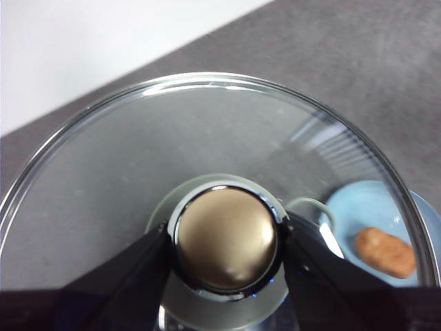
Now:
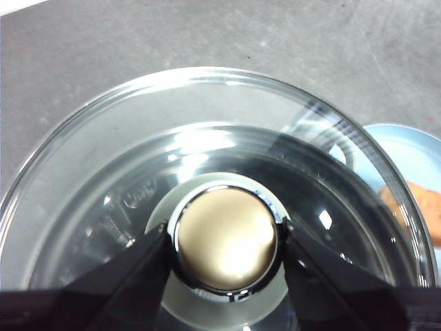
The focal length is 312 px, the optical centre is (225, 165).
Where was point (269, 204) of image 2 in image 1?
moved
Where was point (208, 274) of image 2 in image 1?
moved
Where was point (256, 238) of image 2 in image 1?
moved
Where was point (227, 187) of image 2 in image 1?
moved
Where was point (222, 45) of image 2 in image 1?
[250, 110]
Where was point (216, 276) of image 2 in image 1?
moved
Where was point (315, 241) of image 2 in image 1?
on the gripper
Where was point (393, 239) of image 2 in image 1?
hidden
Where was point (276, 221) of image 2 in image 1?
moved
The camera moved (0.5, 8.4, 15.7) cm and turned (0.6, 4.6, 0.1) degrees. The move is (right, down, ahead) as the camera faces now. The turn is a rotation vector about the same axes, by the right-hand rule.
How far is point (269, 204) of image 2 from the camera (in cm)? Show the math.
Same point in image 1: it moved, so can't triangulate
Depth ≈ 11.7 cm
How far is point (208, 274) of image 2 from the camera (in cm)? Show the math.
Same point in image 1: it moved, so can't triangulate
Depth ≈ 10.7 cm
